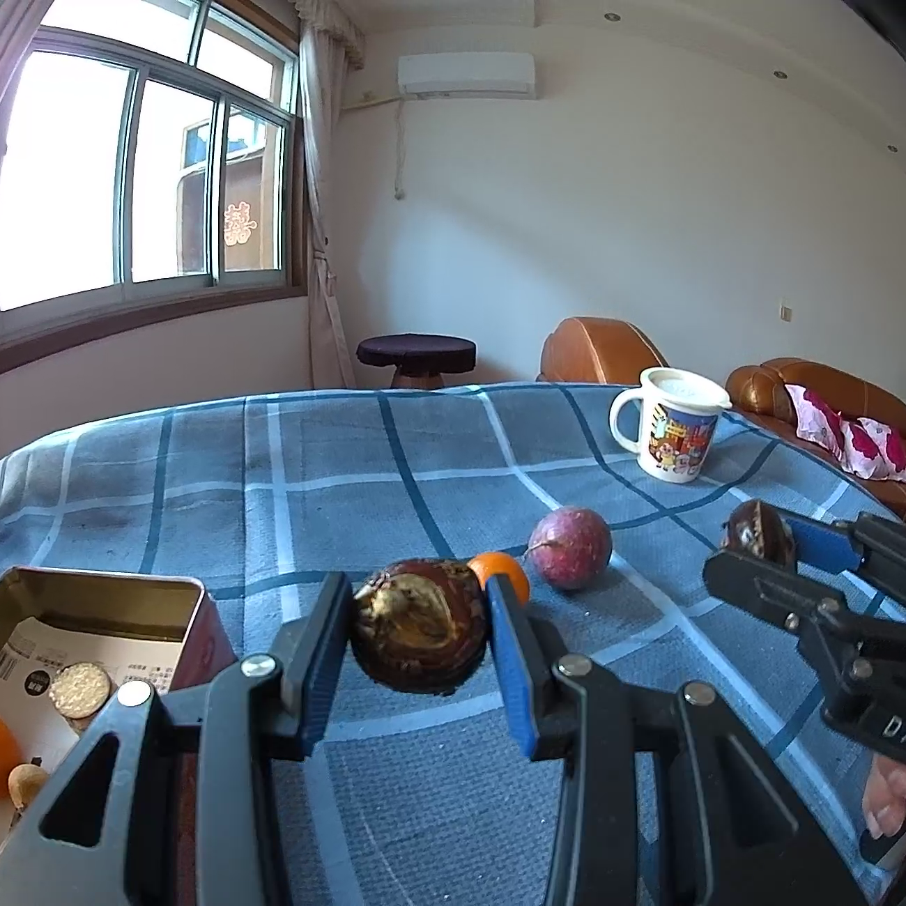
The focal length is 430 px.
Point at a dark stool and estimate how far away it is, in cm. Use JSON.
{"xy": [416, 352], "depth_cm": 195.7}
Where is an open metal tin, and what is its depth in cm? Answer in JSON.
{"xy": [81, 593], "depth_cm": 17.3}
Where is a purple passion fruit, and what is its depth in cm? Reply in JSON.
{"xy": [571, 548], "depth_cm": 22.5}
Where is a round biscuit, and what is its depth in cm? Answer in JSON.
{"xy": [79, 690], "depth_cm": 12.2}
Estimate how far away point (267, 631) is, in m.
0.205
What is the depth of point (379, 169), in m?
2.038
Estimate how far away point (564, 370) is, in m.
1.574
